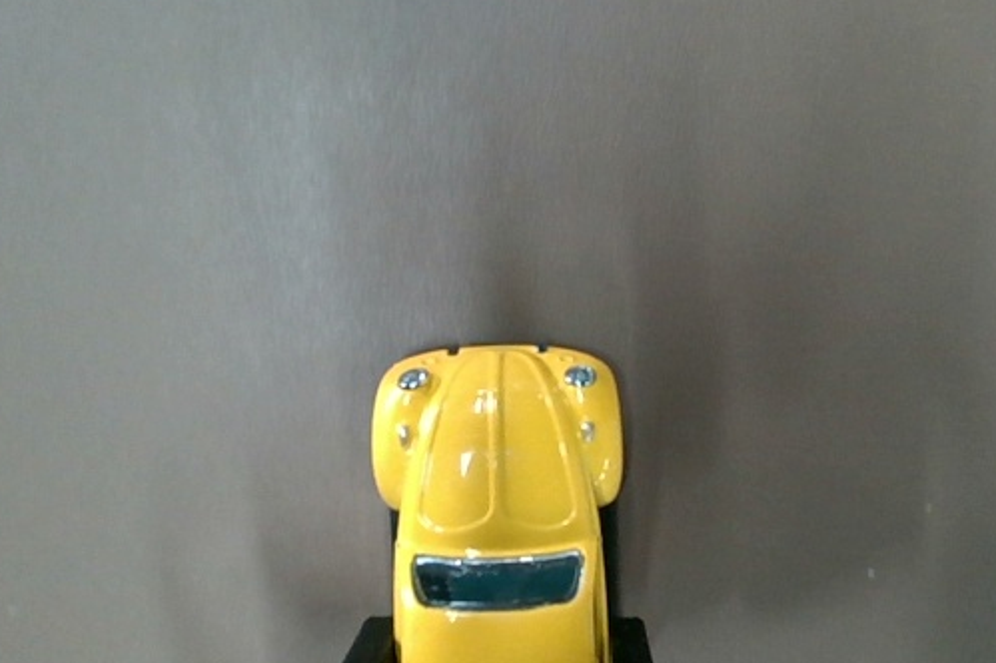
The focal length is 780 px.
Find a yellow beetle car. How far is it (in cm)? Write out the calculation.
Position in the image: (498, 456)
Edge pixels: (394, 591), (605, 591)
Apparent span = 605 - 394 = 211 px
Real span ~ 3.7 cm
Depth = focal length * real span / apparent span = 780 * 3.7 / 211 = 13.7 cm
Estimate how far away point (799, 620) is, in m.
0.164
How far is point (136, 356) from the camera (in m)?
0.151
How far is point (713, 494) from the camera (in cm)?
16.0
